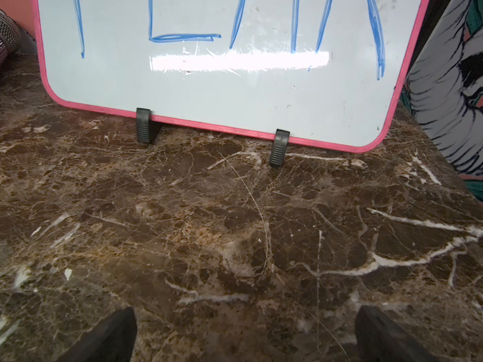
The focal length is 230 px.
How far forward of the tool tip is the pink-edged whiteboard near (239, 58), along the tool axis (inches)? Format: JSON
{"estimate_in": 7}

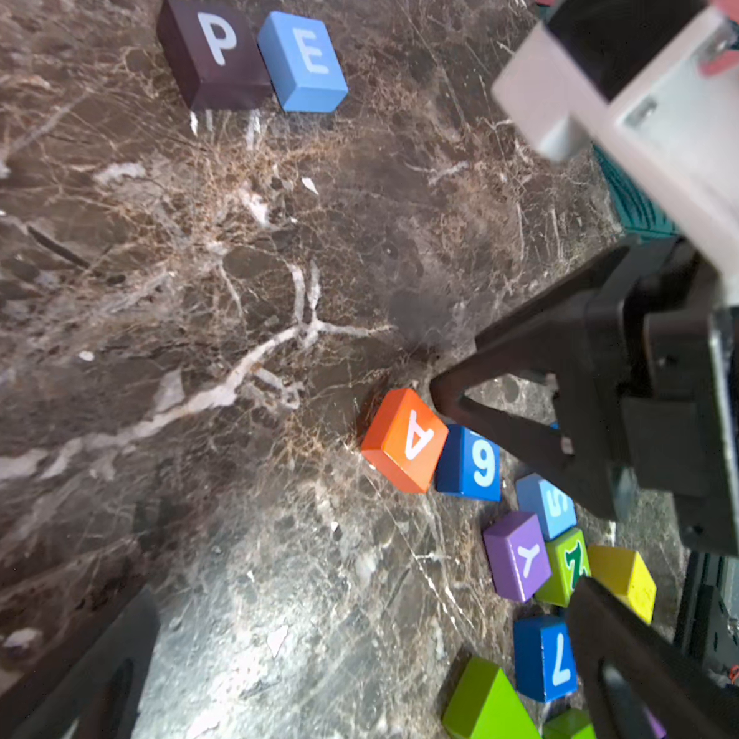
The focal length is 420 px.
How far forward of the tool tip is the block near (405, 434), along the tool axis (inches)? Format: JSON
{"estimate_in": 3}

